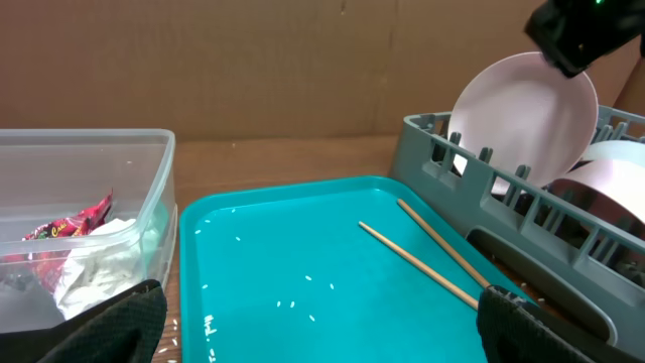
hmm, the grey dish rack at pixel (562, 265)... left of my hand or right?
Right
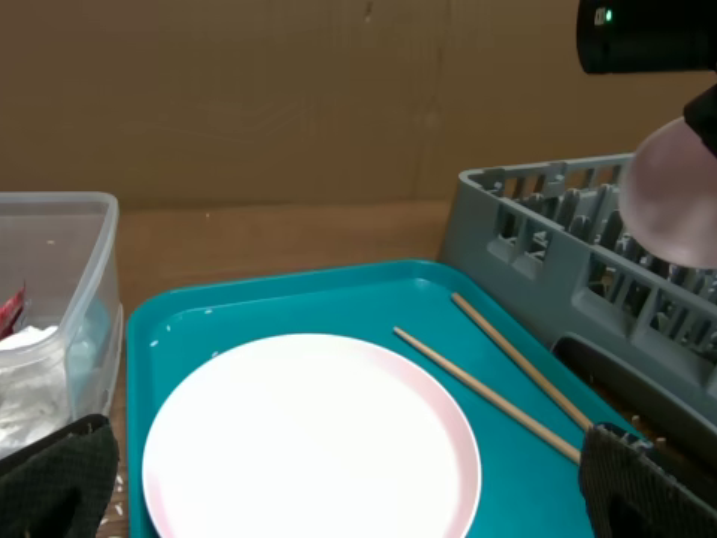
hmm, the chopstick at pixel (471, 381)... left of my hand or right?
Right
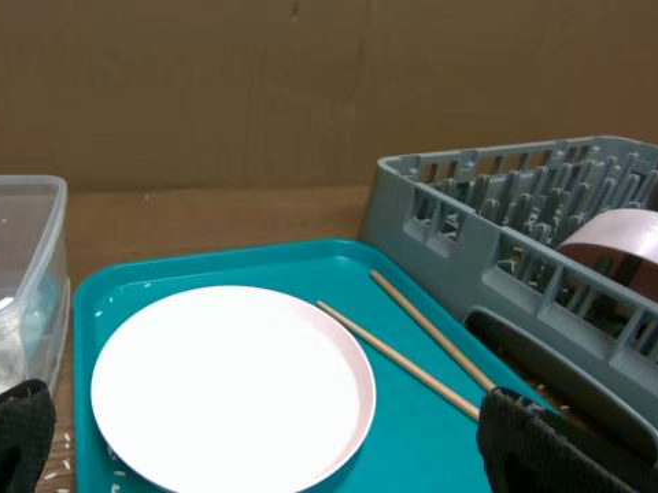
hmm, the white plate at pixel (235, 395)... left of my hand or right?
Left
